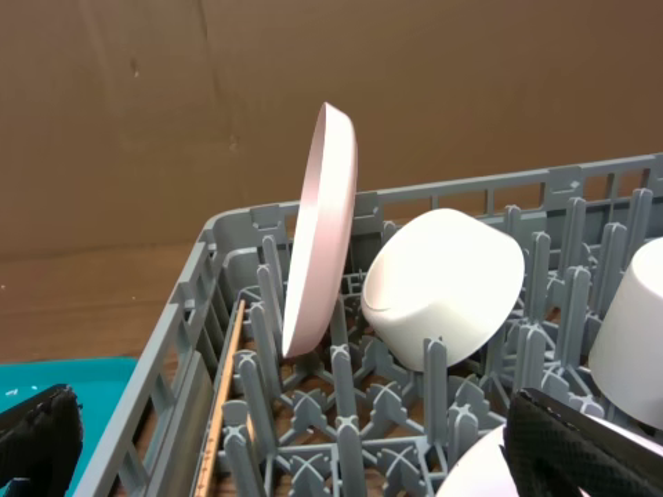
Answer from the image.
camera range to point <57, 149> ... 58.7 cm.
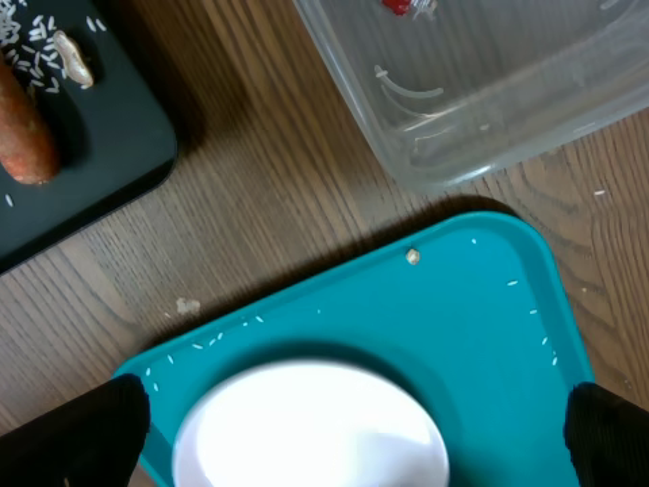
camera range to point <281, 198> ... 26.2 cm.
